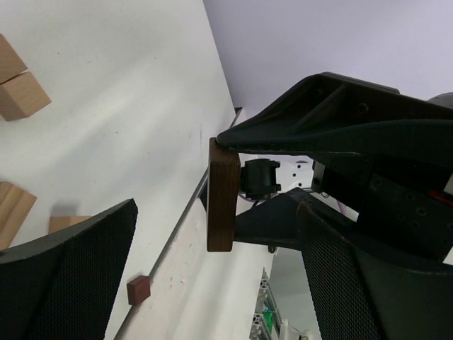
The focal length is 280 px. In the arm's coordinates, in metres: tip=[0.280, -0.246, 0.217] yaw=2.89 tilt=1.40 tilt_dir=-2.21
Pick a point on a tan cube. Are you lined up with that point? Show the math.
Tan cube: at (23, 95)
Where the gripper would land if lowered straight down: (214, 204)
Offset right in the image ≈ -0.015 m
Offset up in the image ≈ 0.099 m
Image right, in the arm's axes = (cos(yaw), sin(yaw)) = (cos(2.89), sin(2.89)) = (-0.969, 0.249)
Image up, in the arm's axes = (-sin(yaw), cos(yaw)) = (-0.249, -0.969)
Move = offset right × image right + offset up × image up = -0.015 × (-0.969, 0.249) + 0.099 × (-0.249, -0.969) = (-0.010, -0.100) m
Goal = tip + move = (0.280, -0.246) + (-0.010, -0.100) = (0.270, -0.346) m
Distance to move = √((-0.010)² + (-0.100)²) = 0.100 m
Lined up (within 0.02 m)? 0.100 ≥ 0.02, so no
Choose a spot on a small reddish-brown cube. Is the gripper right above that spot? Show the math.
Small reddish-brown cube: at (139, 290)
Where the gripper would land if lowered straight down: (214, 204)
Offset right in the image ≈ 0.184 m (measured parallel to the ground, though from here the point appears left of the landing spot)
Offset up in the image ≈ -0.081 m
Image right, in the arm's axes = (cos(yaw), sin(yaw)) = (cos(2.89), sin(2.89)) = (-0.969, 0.249)
Image up, in the arm's axes = (-sin(yaw), cos(yaw)) = (-0.249, -0.969)
Move = offset right × image right + offset up × image up = 0.184 × (-0.969, 0.249) + (-0.081) × (-0.249, -0.969) = (-0.158, 0.124) m
Goal = tip + move = (0.280, -0.246) + (-0.158, 0.124) = (0.122, -0.122) m
Distance to move = √((-0.158)² + 0.124²) = 0.201 m
Lined up (within 0.02 m)? 0.201 ≥ 0.02, so no
